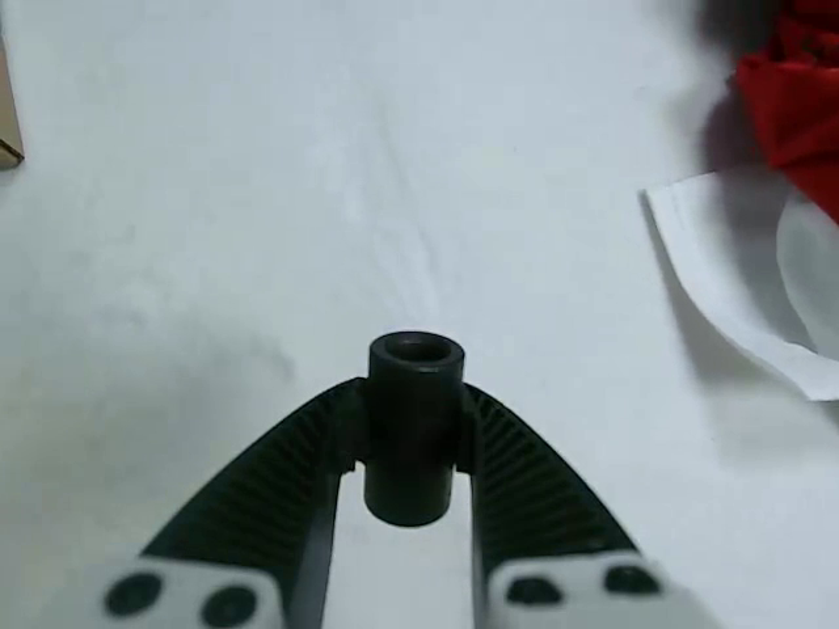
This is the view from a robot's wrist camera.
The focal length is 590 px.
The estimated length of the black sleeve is 4.6 cm.
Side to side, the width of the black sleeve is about 2.1 cm.
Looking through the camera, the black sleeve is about 12.8 cm away.
